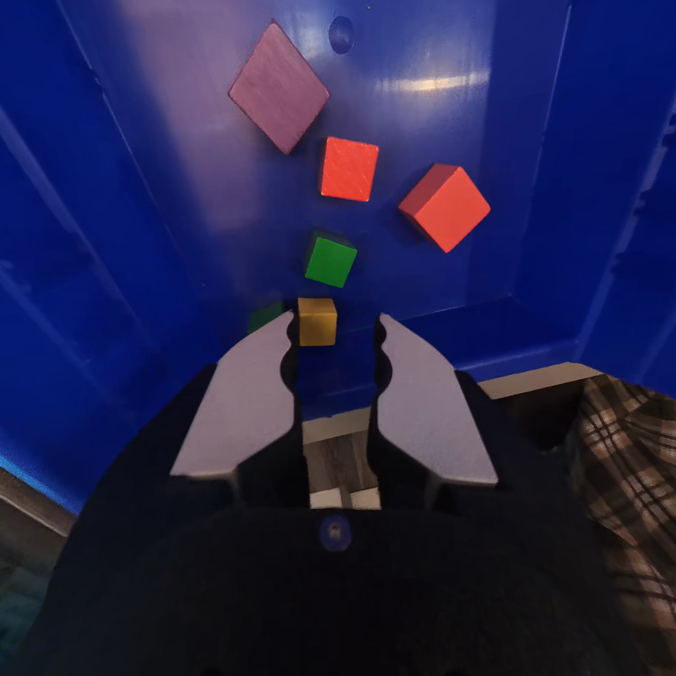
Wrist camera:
Input: Distance from camera: which is greater, pixel column 465, row 591 or pixel column 41, row 244?
Output: pixel column 41, row 244
Input: Is the distance from the camera to pixel column 431, row 439 smaller than the distance from the camera to pixel column 393, row 230? Reply YES or NO.
Output: YES
Input: Estimate depth: pixel column 91, row 310. Use centimetres. Leave out the unit.
Output: 8.7
Input: How far back from the lens is pixel column 97, row 255 (centimetres)? Leave out the unit.
Output: 9.2
Input: Checking: how far is pixel column 465, row 591 from pixel column 97, row 255 (centimetres)? Leave out the unit.
Output: 12.8
Input: How far from the camera would you say pixel column 387, row 221 is (centimetres)? Leave out the unit.
Output: 14.5
